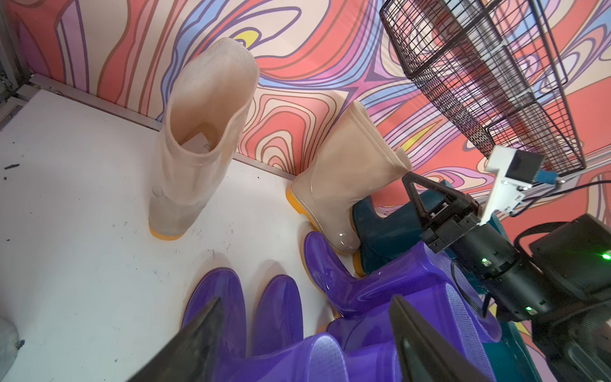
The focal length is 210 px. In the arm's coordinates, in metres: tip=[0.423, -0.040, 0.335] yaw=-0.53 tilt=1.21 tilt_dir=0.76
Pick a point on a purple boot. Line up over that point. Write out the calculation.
Purple boot: pixel (421, 269)
Going straight down, the gripper lands at: (174, 344)
Offset right in the image: about 0.248 m
Offset up in the image: about 0.078 m
Image right, in the arm's axes = (cos(yaw), sin(yaw)) = (cos(-0.53), sin(-0.53)) = (0.863, -0.506)
Image up, in the arm's axes = (-sin(yaw), cos(yaw)) = (0.506, 0.863)
Move = offset right * image right + offset up * image up = 0.248 * (0.863, -0.506) + 0.078 * (0.506, 0.863) = (0.253, -0.058) m
New position = tip + move = (0.423, -0.040) + (0.253, -0.058) = (0.676, -0.098) m
Distance to move = sqrt(0.253^2 + (-0.058)^2) = 0.260 m
Lined up already (within 0.02 m)? 0.260 >= 0.02, so no
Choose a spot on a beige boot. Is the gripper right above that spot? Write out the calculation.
Beige boot: pixel (355, 165)
Going straight down, the gripper lands at: (174, 344)
Offset right in the image: about 0.186 m
Offset up in the image: about 0.258 m
Image right, in the arm's axes = (cos(yaw), sin(yaw)) = (cos(-0.53), sin(-0.53)) = (0.863, -0.506)
Image up, in the arm's axes = (-sin(yaw), cos(yaw)) = (0.506, 0.863)
Move = offset right * image right + offset up * image up = 0.186 * (0.863, -0.506) + 0.258 * (0.506, 0.863) = (0.291, 0.129) m
New position = tip + move = (0.423, -0.040) + (0.291, 0.129) = (0.714, 0.089) m
Distance to move = sqrt(0.291^2 + 0.129^2) = 0.318 m
Lined up (within 0.02 m)? 0.318 >= 0.02, so no
